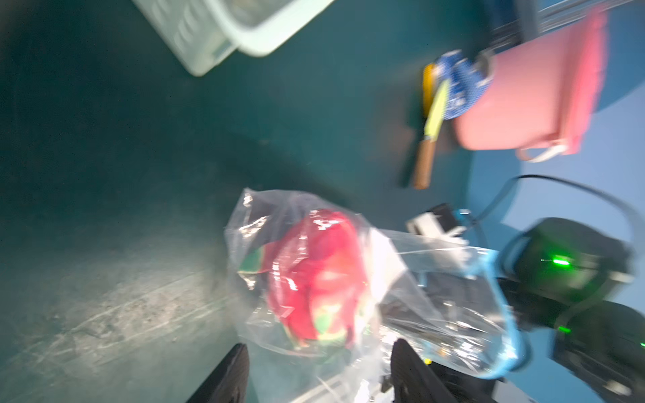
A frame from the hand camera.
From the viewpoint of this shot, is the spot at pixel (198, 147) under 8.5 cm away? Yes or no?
no

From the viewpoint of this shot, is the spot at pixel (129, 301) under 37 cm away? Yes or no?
yes

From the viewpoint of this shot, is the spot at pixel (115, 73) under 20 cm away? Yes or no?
yes

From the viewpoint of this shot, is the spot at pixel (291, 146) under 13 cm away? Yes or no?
no

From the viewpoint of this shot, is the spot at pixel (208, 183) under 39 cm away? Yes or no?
yes

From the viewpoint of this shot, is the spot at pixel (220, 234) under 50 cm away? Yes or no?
yes

